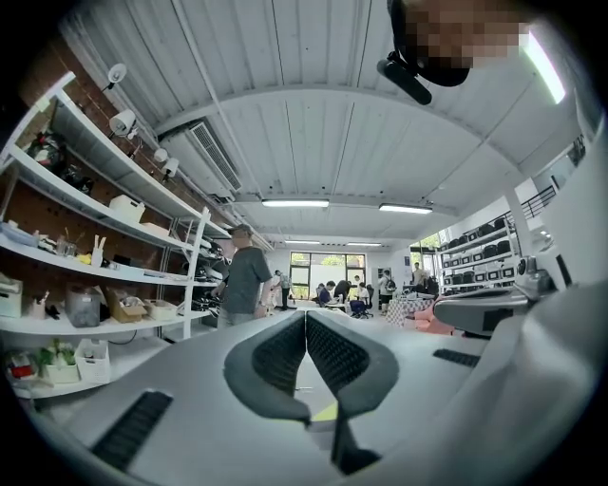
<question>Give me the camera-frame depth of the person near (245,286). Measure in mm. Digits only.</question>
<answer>1215</answer>
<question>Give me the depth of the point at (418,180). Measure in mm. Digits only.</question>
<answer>2024</answer>
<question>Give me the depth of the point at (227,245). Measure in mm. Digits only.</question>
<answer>2469</answer>
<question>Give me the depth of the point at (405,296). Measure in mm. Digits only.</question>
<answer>2661</answer>
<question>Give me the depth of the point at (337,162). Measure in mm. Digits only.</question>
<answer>1943</answer>
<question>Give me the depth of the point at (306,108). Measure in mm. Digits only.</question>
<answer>1215</answer>
